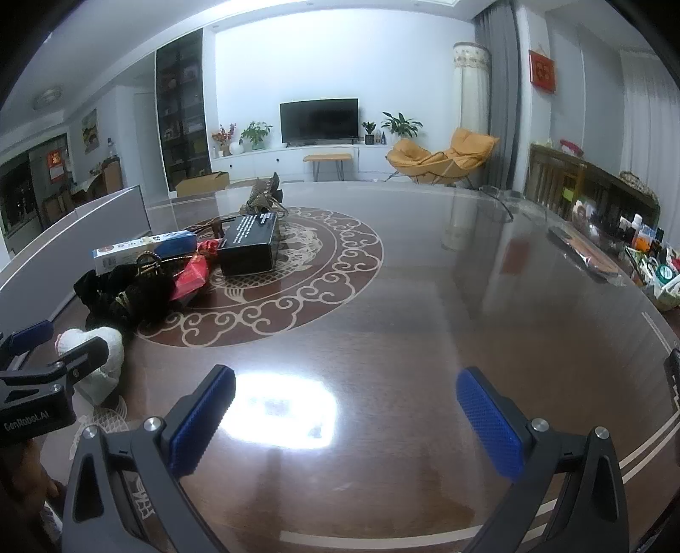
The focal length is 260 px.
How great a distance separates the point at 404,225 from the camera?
382 mm

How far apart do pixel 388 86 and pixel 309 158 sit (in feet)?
4.248

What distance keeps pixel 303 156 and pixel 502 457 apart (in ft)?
9.981

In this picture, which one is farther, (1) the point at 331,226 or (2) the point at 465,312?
(1) the point at 331,226

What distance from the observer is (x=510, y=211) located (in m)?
0.470

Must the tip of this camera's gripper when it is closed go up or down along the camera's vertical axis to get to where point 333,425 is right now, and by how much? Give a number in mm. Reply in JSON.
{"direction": "down", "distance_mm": 48}

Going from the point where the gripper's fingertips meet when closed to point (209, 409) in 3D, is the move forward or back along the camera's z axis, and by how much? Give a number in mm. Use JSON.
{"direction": "back", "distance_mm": 49}

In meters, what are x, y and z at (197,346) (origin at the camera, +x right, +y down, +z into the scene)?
(-0.130, 0.050, 0.194)

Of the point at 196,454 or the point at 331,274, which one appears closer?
the point at 196,454

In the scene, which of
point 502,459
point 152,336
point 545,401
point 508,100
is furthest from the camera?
point 508,100

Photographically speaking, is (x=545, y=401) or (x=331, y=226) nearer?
(x=545, y=401)

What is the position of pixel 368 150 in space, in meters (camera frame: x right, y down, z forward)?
(0.220, -1.537, 2.613)

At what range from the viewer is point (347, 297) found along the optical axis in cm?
24.7

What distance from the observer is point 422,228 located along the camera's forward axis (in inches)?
14.91

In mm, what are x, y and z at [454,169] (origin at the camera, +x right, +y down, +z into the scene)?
(856, -967, 1833)

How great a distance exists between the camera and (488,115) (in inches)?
89.22

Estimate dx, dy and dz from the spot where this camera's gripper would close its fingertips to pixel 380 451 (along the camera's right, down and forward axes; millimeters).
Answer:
(17, 59, 1)

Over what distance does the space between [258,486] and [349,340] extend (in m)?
0.129

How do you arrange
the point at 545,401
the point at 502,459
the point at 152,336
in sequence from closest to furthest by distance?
the point at 502,459
the point at 545,401
the point at 152,336

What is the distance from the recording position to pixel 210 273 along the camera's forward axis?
285mm

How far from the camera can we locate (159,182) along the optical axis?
9.265ft

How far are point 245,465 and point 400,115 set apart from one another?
128.99 inches

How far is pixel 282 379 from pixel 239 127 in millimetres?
3398

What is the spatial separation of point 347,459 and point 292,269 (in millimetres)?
208

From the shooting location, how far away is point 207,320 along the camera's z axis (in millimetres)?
221

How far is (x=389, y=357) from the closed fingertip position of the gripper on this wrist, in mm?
68

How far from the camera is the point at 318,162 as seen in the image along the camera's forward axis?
2.601 m
